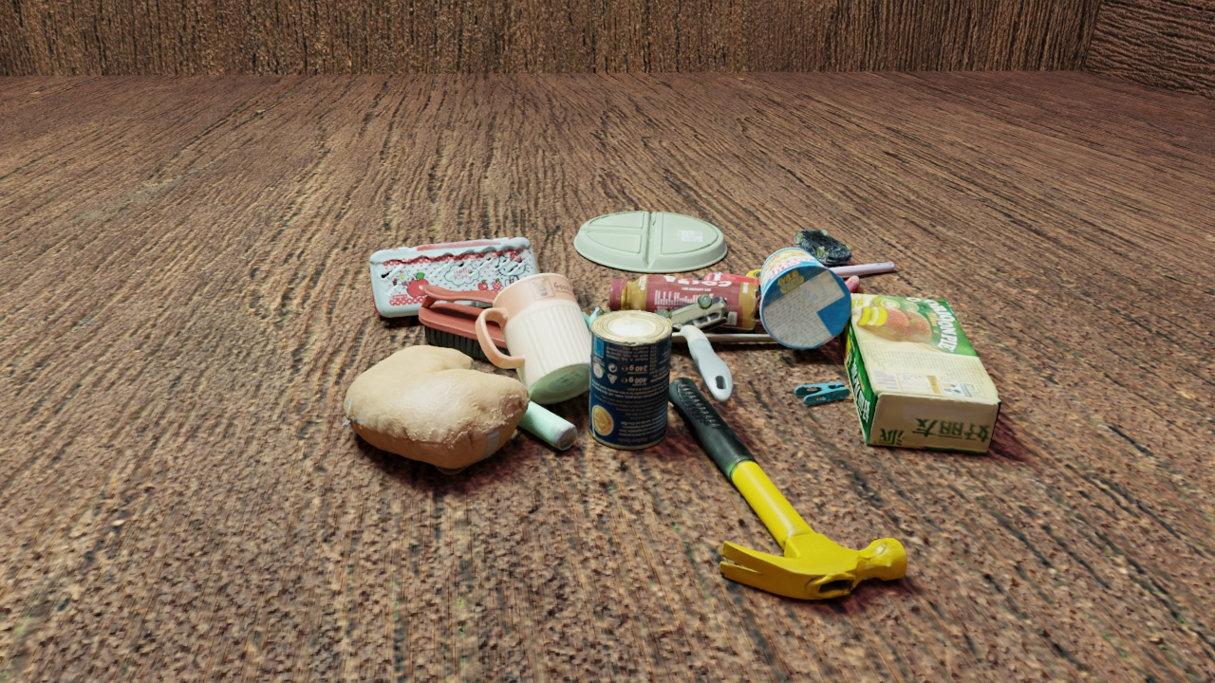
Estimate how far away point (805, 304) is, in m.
0.934
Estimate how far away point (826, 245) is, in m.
1.249
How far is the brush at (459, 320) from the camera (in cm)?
96.7
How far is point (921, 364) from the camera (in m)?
0.864
